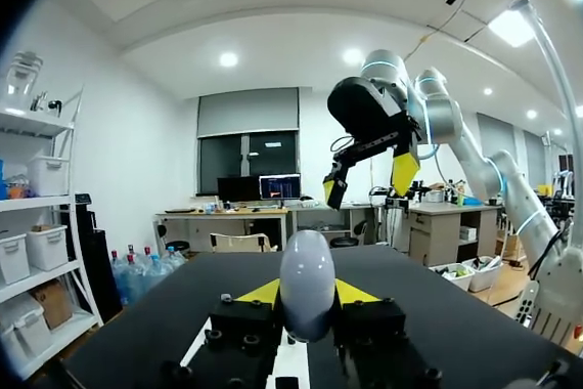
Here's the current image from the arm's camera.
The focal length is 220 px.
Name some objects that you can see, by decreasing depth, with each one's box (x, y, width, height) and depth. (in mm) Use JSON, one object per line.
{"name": "computer monitor", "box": [259, 174, 42, 26], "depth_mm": 2663}
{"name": "computer monitor", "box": [218, 176, 42, 26], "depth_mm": 2573}
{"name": "wooden desk", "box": [153, 208, 135, 42], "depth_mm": 2155}
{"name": "beige chair", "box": [210, 233, 67, 20], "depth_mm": 1457}
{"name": "clear plastic water bottle", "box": [144, 255, 29, 34], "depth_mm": 1326}
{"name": "clear plastic water bottle", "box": [124, 254, 22, 50], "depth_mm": 1228}
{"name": "white storage bin", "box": [431, 263, 43, 28], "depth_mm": 1198}

